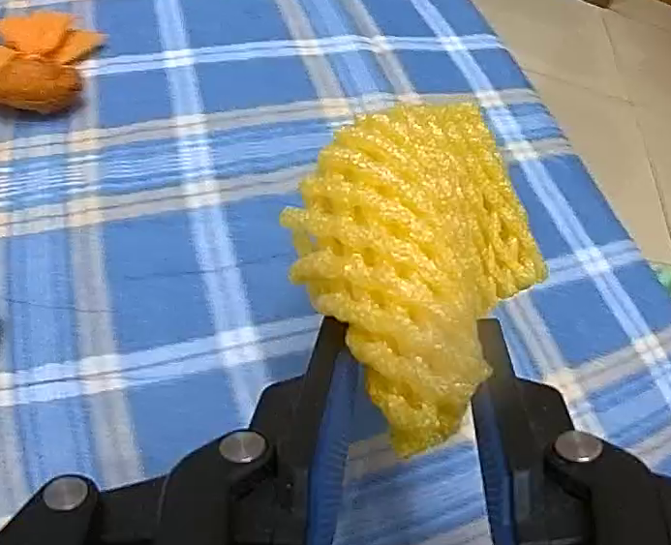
The distance from the camera to the point at column 428, row 502 is 17.8 centimetres.
Seen from the camera, of the point at column 81, row 325 and the point at column 550, row 65 the further one is the point at column 550, row 65.
The estimated depth of the point at column 223, row 63 from the camera is 27.3 centimetres.
Comparing how far the point at column 254, row 293 and the point at column 541, row 457 are from the camera, the farther is the point at column 254, row 293.
The z-distance from the camera to the point at column 639, row 160 is 117.9 centimetres.
